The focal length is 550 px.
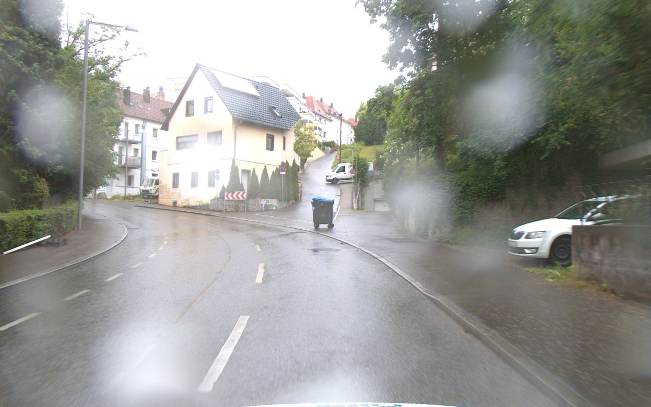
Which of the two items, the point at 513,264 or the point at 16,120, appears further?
the point at 16,120

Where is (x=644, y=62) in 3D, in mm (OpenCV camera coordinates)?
(2632, -1097, 4590)

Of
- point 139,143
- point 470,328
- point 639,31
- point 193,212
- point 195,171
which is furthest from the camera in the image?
point 139,143

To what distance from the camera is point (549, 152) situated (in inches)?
670

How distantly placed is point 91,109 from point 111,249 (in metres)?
11.2

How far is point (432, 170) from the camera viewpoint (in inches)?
792

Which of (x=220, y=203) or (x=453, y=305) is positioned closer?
(x=453, y=305)

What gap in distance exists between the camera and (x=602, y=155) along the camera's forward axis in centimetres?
1728

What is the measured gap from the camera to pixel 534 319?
6.74 metres

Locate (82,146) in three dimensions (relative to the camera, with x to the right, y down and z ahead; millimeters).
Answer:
(-10933, -2243, 24127)

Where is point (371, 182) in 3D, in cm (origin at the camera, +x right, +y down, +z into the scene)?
(455, -184, 6156)

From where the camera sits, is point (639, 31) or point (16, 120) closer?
point (639, 31)

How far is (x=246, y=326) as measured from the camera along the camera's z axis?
684 centimetres

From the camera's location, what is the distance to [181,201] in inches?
1895

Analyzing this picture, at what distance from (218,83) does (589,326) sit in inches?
1717

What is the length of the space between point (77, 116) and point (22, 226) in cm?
1073

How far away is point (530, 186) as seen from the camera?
1822 cm

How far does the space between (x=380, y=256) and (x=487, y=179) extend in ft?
19.5

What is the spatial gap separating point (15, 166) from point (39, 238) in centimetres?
256

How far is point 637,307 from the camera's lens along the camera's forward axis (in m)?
7.45

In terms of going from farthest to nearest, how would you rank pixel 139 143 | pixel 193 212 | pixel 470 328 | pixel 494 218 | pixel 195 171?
1. pixel 139 143
2. pixel 195 171
3. pixel 193 212
4. pixel 494 218
5. pixel 470 328

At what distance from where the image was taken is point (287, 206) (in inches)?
1738

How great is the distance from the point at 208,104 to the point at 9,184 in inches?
1119
